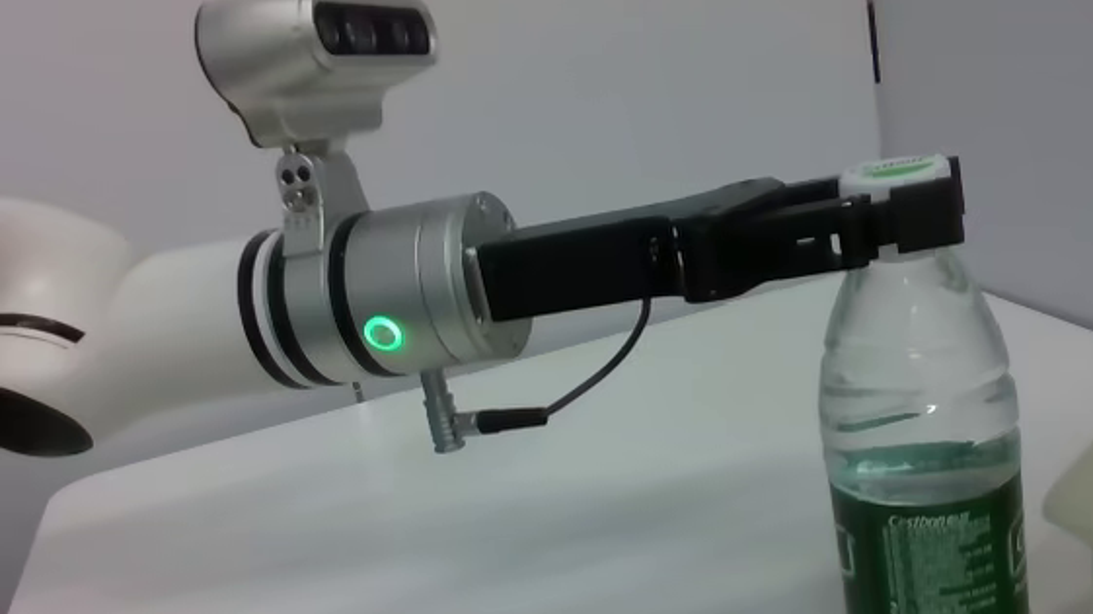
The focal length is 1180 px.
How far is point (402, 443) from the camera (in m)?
0.70
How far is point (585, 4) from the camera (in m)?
0.76
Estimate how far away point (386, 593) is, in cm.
53.3
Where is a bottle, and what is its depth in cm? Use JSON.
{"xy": [916, 392], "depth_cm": 34.6}
